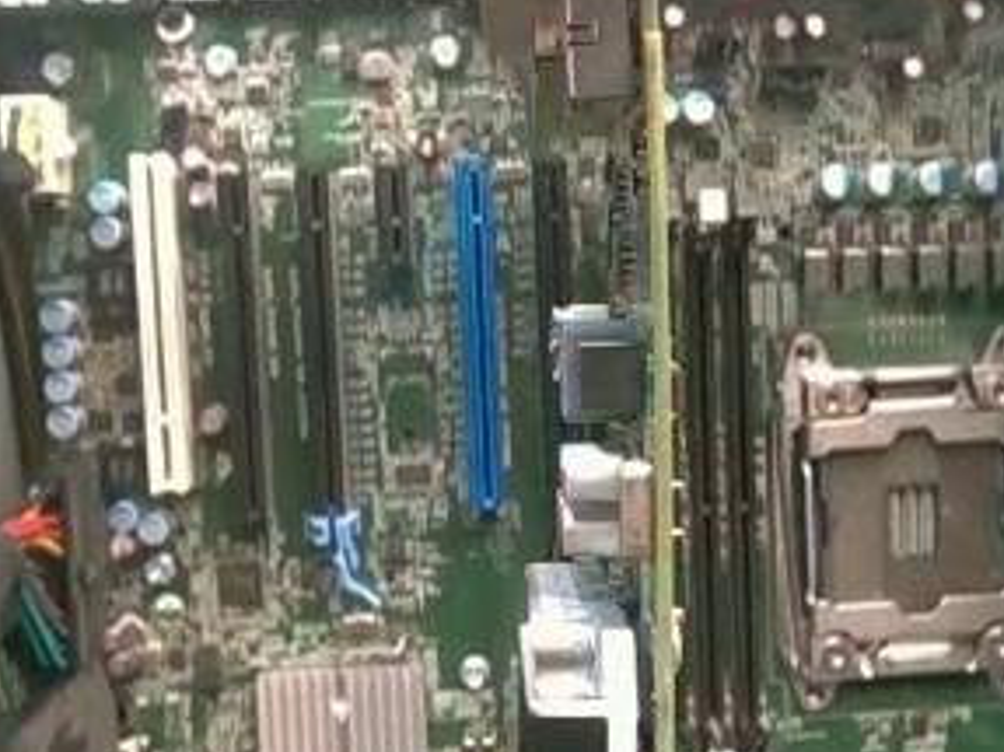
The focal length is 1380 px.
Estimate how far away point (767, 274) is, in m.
0.37
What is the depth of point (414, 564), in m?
0.37
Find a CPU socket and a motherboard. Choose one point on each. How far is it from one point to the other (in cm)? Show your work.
CPU socket: pixel (911, 515), depth ~ 37.5 cm
Motherboard: pixel (351, 306), depth ~ 36.4 cm
Difference in the image plane ~ 16.1 cm
Depth difference = 37.5 - 36.4 = 1.1 cm
Straight-line distance = sqrt(difference in the image plane**2 + depth difference**2) = sqrt(16.1**2 + 1.1**2) = 16.1 cm
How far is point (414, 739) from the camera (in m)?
0.37
